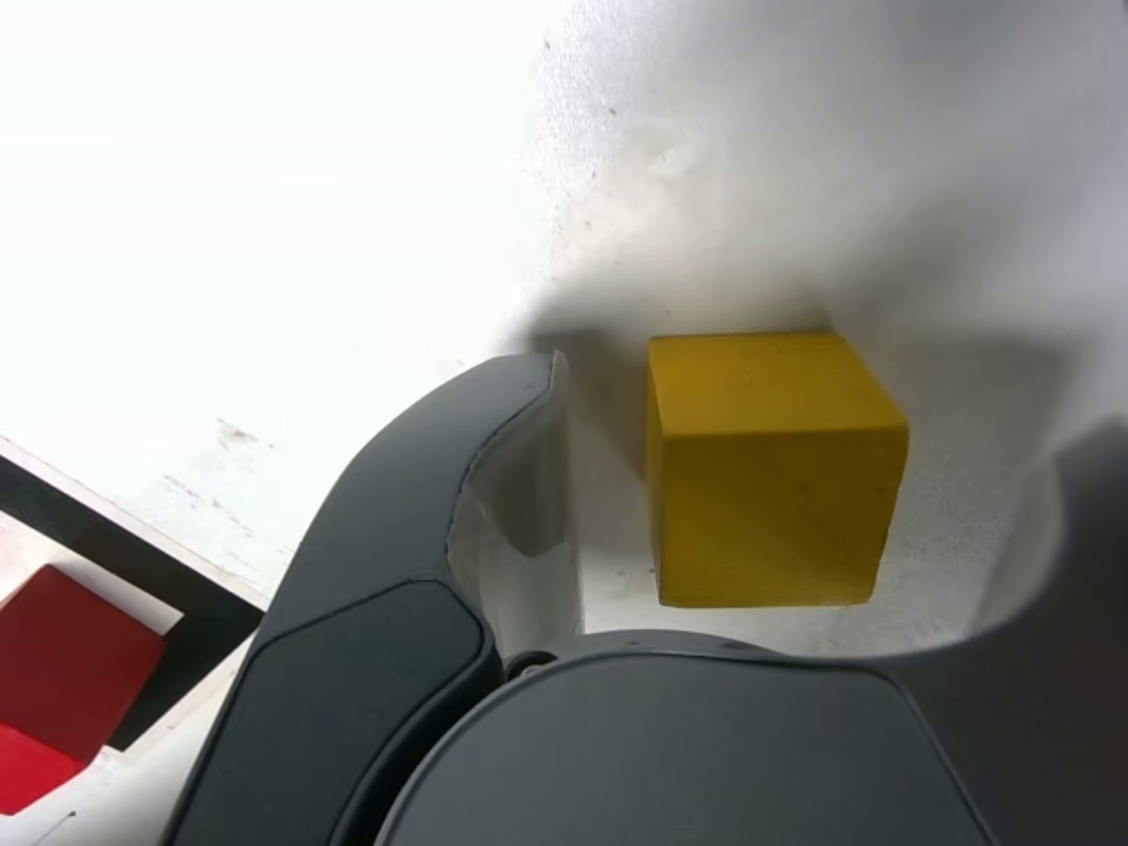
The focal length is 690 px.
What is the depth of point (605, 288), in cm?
14.1
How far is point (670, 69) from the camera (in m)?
0.12
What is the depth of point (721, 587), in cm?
12.8
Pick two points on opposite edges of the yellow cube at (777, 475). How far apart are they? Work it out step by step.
Real span: about 5.4 cm
Opposite edges: (777, 333), (777, 605)
Apparent span = 605 - 333 = 272 px
